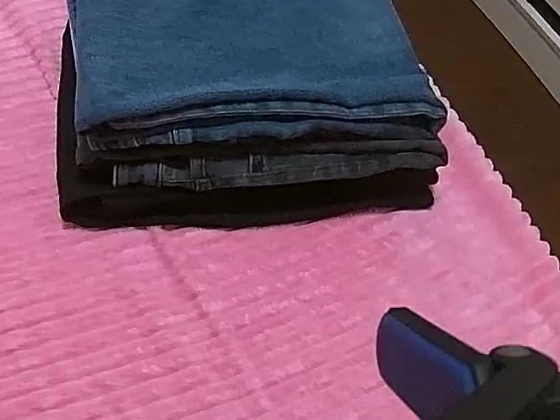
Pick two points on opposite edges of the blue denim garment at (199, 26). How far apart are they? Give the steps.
Actual size: about 30.4 cm
Opposite edges: (72, 27), (401, 26)
Size in pixels = sqrt((401 - 72)^2 + (27 - 26)^2) = 329 px
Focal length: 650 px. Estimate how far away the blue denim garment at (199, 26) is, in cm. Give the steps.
Depth = focal length * actual size / size in pixels = 650 * 30.4 / 329 = 60.1 cm
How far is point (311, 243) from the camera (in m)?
0.560
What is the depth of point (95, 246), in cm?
54.9
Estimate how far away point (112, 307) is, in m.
0.528
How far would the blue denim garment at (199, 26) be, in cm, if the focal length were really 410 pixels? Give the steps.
Depth = focal length * actual size / size in pixels = 410 * 30.4 / 329 = 37.9 cm
